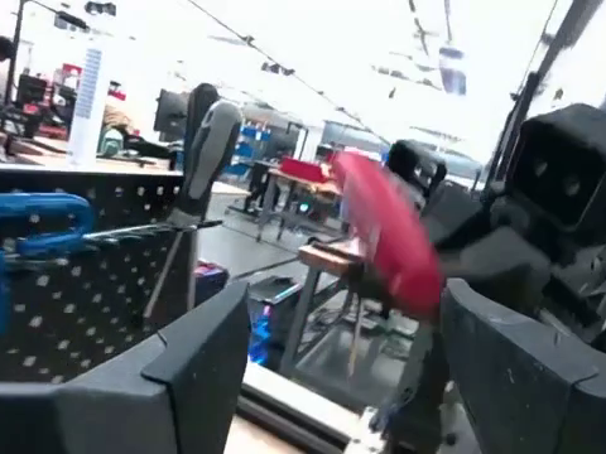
**Question:** How far should the end effector advance along its axis to be level with the red handle near (390, 246)?
Options: 13 mm | 23 mm | 42 mm
**Answer:** 42 mm

**Question:** Based on this wrist cam shot, is the red handle near (390, 246) left of where the TCP is now?
Options: No | Yes
**Answer:** No

